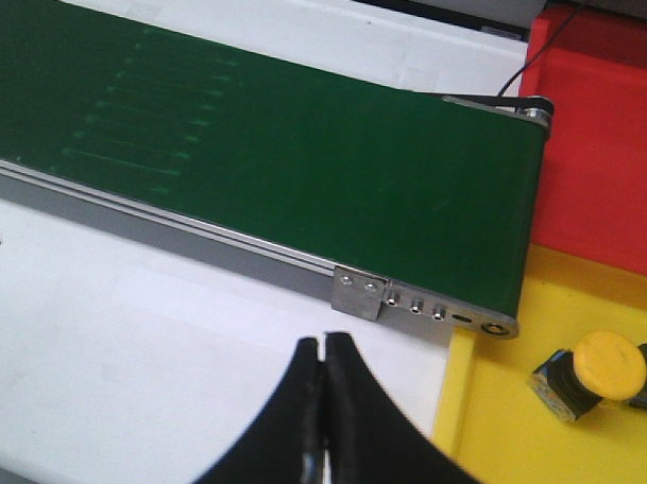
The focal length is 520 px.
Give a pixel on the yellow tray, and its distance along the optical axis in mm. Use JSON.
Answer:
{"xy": [514, 459], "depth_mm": 337}

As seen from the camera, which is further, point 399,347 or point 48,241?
point 48,241

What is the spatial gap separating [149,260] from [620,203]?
0.376m

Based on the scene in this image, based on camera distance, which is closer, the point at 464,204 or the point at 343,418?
the point at 343,418

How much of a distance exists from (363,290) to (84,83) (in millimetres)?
254

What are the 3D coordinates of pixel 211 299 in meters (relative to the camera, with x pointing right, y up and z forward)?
(-0.082, -0.043, 0.385)

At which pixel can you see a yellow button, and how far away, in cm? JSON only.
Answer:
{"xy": [607, 366], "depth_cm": 28.9}

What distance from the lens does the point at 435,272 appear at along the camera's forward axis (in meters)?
0.322

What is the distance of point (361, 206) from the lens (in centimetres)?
34.2

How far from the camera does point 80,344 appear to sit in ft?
1.204

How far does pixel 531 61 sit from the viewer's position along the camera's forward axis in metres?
0.454

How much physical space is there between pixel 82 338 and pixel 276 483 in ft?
1.143

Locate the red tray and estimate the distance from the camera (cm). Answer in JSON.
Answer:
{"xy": [599, 152], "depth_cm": 45.0}

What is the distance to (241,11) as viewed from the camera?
52.6 centimetres

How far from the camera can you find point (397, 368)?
366 millimetres

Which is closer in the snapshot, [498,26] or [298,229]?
[298,229]

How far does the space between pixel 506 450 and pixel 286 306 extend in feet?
0.569

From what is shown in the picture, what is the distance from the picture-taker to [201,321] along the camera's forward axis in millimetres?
377

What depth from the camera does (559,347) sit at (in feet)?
1.222

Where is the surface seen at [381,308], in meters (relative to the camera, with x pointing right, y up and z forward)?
(0.043, -0.049, 0.386)
